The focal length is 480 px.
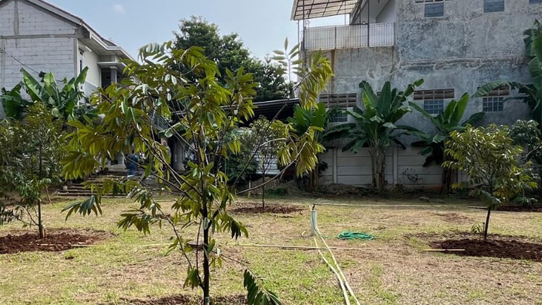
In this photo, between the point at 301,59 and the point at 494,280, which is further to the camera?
the point at 494,280

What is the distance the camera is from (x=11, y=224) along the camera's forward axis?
9967 mm

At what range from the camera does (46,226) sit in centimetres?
1006

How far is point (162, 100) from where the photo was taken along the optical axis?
3.00m

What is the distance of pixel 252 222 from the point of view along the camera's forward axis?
11581mm

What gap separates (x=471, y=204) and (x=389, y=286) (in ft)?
46.0

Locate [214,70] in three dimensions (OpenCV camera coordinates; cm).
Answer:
(-35, -48, 286)

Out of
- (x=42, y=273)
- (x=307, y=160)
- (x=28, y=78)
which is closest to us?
(x=307, y=160)

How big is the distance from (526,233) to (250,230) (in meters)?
5.60

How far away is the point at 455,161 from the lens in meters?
9.75

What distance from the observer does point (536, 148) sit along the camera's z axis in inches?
466

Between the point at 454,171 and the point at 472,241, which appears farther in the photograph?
the point at 454,171

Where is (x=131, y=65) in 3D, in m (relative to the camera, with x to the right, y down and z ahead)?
(-0.85, -0.51, 2.87)

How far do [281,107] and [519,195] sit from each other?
13.1 meters

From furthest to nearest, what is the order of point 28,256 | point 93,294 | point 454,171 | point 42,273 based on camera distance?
point 454,171 > point 28,256 > point 42,273 > point 93,294

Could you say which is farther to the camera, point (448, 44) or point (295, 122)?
point (448, 44)

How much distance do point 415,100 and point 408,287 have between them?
18.9m

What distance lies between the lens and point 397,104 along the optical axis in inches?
785

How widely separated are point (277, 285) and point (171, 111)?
3.04 metres

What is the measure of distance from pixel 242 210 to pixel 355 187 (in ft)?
28.6

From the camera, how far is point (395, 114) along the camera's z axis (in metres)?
19.6

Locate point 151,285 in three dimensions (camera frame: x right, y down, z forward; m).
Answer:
(-1.38, 1.53, 5.23)

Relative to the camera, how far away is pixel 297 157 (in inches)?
132
